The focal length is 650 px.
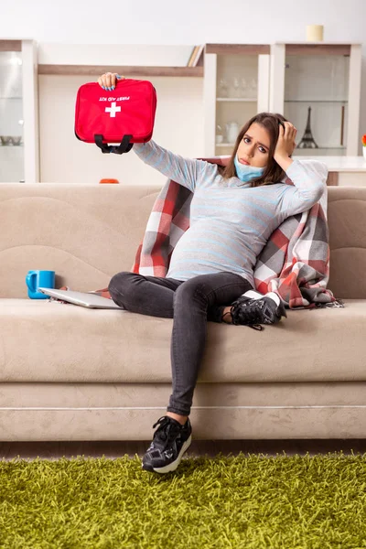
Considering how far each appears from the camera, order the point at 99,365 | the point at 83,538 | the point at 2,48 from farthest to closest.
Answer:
the point at 2,48
the point at 99,365
the point at 83,538

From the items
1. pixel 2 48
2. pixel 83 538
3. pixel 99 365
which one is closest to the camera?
pixel 83 538

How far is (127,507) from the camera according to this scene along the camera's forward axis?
1.35 metres

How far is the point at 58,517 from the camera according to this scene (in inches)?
51.4

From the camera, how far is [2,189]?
2.26m

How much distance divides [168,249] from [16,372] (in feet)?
2.40

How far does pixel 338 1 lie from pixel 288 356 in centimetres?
427

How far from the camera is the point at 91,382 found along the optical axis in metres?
1.64

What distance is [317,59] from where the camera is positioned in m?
4.79

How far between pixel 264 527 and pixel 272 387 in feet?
1.44

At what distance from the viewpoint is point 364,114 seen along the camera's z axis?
5.02m

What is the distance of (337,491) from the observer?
1.45 m

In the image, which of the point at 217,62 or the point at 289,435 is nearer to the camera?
the point at 289,435

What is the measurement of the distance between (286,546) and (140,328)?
0.63 m

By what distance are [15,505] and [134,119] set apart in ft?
3.86

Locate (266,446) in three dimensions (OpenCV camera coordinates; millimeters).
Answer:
(234, 481, 1802)

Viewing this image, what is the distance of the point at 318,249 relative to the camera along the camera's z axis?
2.01m

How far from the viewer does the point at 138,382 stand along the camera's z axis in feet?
5.34

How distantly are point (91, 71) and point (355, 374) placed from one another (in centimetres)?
390

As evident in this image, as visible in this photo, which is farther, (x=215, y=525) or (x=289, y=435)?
(x=289, y=435)

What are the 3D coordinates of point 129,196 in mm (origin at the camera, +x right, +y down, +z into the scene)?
(-187, -274, 2262)

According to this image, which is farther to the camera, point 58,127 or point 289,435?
point 58,127

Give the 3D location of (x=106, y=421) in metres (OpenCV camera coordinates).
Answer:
(-0.19, 0.37, 1.64)
